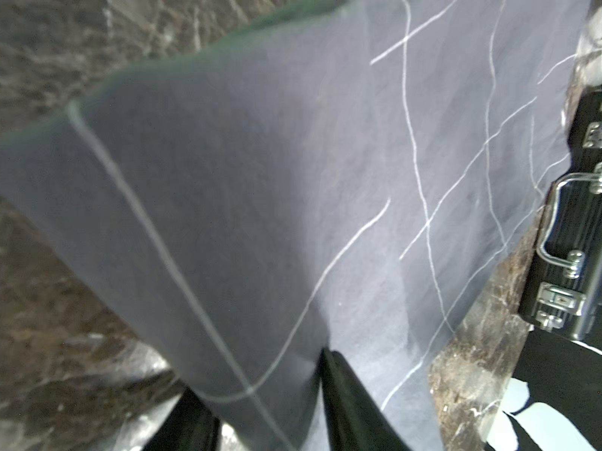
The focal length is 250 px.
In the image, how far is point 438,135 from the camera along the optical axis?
0.12m

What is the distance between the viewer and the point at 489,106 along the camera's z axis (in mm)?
148

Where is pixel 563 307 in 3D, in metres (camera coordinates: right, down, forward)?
(0.337, 0.099, 0.370)

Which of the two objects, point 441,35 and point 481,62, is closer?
point 441,35

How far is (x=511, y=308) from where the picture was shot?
1.279ft

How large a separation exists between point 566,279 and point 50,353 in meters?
0.50

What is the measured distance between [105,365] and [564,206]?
47.9 centimetres

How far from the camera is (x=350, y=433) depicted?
0.226ft

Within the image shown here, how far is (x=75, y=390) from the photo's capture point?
65 millimetres

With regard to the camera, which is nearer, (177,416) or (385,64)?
(177,416)

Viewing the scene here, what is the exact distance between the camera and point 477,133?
0.14m

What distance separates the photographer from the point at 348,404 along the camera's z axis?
0.07m

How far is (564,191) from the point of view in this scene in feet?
1.15

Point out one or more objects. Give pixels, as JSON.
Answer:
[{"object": "cloth", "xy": [269, 195]}, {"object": "black rigid case", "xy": [590, 235]}]

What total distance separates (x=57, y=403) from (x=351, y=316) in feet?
0.33

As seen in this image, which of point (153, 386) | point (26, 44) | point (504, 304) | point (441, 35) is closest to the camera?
point (26, 44)

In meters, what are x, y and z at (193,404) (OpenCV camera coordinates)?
(-0.031, 0.048, 0.070)
